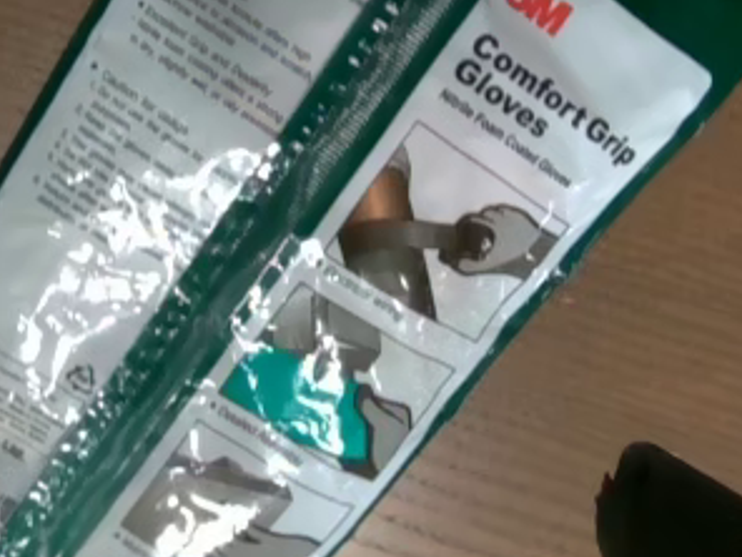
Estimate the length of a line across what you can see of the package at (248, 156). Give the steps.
True size ≈ 13.1 cm
Opposite edges: (87, 17), (487, 363)
Size in pixels = √((487 − 87)² + (363 − 17)²) = 529 px
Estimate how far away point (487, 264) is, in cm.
19.9
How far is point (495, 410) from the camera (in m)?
0.23
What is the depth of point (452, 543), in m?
0.24
